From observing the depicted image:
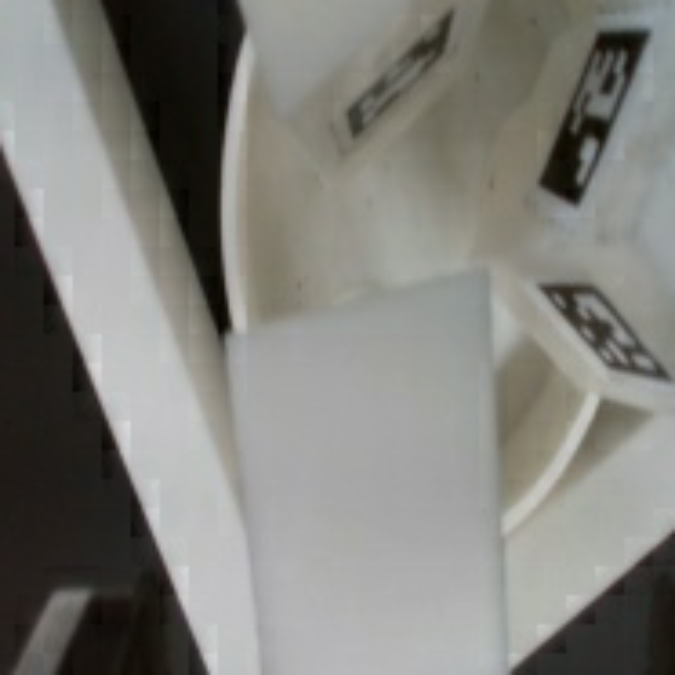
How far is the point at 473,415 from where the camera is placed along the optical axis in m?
0.076

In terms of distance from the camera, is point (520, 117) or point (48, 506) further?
point (48, 506)

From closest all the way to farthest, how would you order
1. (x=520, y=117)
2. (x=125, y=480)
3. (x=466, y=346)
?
(x=466, y=346) → (x=520, y=117) → (x=125, y=480)

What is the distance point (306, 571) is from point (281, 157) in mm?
88

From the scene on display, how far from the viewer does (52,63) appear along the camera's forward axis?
133 mm

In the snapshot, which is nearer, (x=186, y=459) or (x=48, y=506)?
(x=186, y=459)

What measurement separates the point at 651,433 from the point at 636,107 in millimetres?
76

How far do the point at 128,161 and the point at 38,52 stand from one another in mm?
23

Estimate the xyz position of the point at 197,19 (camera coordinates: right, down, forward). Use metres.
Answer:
(-0.038, -0.049, 0.158)

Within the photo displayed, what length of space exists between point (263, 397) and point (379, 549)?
0.065 ft

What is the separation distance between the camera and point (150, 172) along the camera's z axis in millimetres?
156

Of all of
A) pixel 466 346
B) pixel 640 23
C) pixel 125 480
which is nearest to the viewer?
pixel 466 346

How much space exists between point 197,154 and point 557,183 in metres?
0.099

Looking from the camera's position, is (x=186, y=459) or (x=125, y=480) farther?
(x=125, y=480)

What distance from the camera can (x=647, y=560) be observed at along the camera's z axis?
7.25 inches

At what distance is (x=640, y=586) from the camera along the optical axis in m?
0.186

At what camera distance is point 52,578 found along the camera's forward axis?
7.20 inches

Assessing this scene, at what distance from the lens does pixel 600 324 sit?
0.346ft

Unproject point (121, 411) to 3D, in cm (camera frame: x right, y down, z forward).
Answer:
(-5.3, 1.0, 14.5)

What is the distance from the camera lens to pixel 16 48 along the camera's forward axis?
0.434 ft

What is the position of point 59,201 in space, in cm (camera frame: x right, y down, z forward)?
(-6.4, -1.8, 13.7)

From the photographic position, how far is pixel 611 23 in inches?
4.21

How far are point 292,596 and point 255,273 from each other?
0.077m
